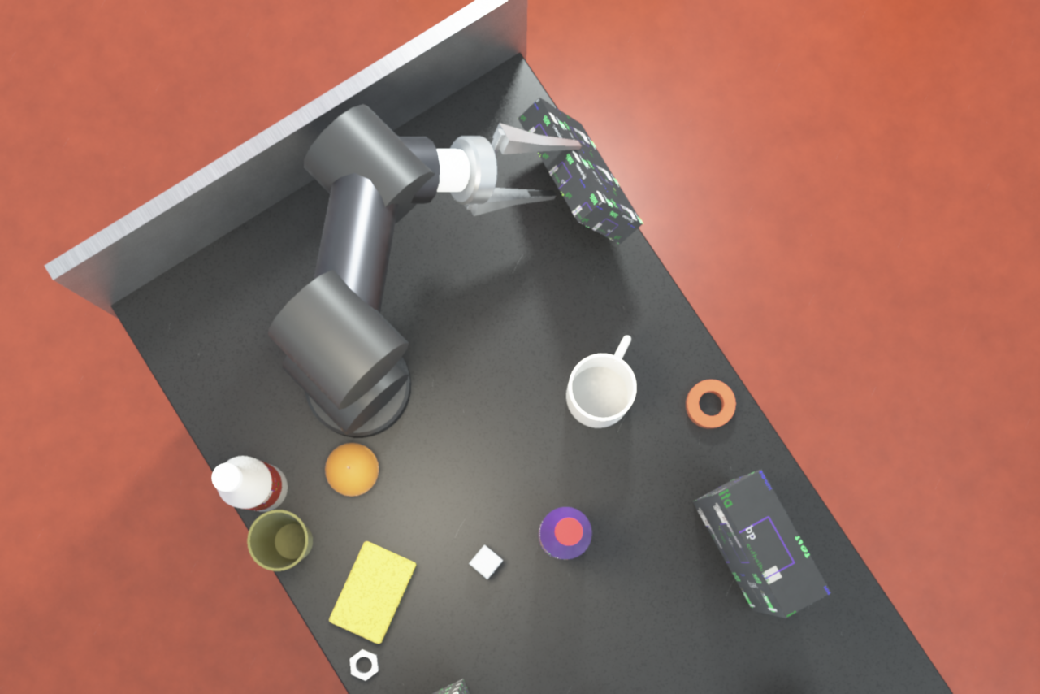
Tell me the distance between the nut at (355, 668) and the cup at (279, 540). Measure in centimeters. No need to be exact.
18 cm

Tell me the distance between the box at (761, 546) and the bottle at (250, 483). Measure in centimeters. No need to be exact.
58 cm

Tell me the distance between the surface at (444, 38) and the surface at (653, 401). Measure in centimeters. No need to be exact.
52 cm

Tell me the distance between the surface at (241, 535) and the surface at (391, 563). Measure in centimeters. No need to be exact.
95 cm

